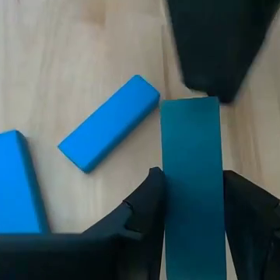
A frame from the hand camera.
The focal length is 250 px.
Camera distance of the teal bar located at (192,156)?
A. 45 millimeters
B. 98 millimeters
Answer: B.
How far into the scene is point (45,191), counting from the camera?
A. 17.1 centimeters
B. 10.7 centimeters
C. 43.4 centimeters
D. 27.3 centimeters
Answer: A.
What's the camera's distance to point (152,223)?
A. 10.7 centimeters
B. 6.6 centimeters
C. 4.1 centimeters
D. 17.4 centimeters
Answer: B.
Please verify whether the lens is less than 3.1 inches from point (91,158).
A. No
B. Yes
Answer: A.
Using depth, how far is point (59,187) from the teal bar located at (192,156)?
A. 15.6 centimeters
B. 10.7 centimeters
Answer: B.
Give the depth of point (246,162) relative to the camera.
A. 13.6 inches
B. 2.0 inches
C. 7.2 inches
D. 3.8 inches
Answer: C.
